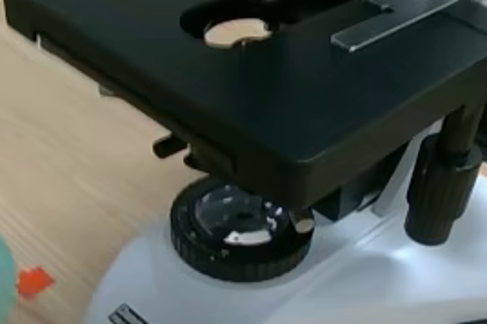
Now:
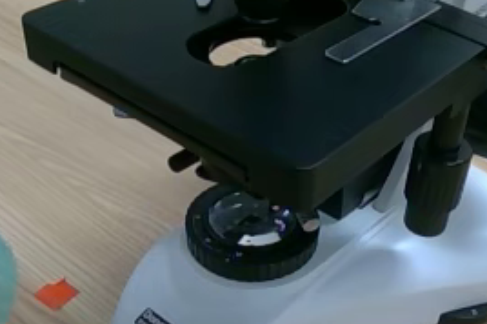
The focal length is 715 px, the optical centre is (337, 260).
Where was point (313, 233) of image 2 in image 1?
[306, 235]
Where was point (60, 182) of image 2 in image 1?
[45, 165]
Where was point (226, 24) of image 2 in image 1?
[225, 1]
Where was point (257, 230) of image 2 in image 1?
[246, 227]
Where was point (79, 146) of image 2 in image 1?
[67, 128]
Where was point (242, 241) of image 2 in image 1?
[229, 238]
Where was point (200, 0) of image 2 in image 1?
out of view
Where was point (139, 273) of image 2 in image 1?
[117, 266]
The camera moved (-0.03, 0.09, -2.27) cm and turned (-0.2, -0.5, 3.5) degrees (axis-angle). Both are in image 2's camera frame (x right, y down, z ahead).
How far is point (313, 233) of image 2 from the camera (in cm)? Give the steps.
Same point in image 1: (306, 235)
Lens distortion: small
Corrected for the turn = (306, 235) rotated by (0.2, 0.5, -3.5) degrees = (311, 234)
Shift in x = 311 - 313 = -2 px, too small to triangulate
Depth: about 34.4 cm
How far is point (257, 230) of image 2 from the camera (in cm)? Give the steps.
Same point in image 1: (246, 227)
Lens distortion: small
Corrected for the turn = (246, 227) rotated by (0.2, 0.5, -3.5) degrees = (250, 230)
Shift in x = 250 - 257 = -7 px, too small to triangulate
Depth: about 33.5 cm
